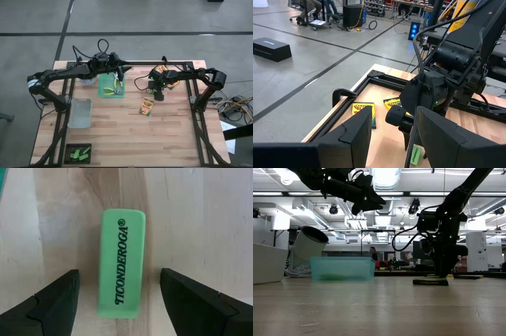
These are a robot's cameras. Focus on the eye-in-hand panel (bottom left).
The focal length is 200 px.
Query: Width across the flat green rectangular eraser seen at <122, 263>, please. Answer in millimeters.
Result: 21 millimeters
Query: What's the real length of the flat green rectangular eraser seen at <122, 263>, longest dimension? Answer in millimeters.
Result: 55 millimeters
